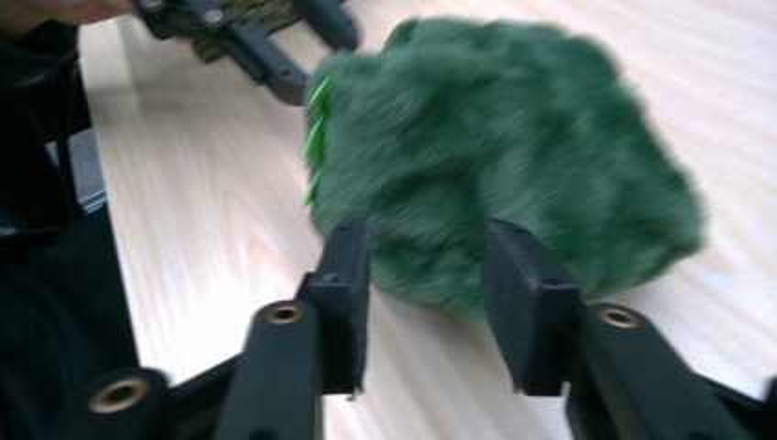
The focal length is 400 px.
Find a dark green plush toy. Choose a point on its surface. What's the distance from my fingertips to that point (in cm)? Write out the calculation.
Where the fingertips would meet: pixel (419, 243), depth ≈ 11.2 cm
Dark green plush toy: pixel (475, 123), depth ≈ 13.1 cm
Forward = object depth - fingertip depth = 13.1 - 11.2 = 1.9 cm
Right of the fingertips ≈ 2.0 cm
Down from the fingertips ≈ -3.8 cm
Total distance = √(forward² + right² + down²) = √(1.9² + 2.0² + (-3.8)²) = 4.7 cm
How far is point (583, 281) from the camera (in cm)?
13.1
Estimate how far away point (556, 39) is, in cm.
16.3
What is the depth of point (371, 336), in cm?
17.5
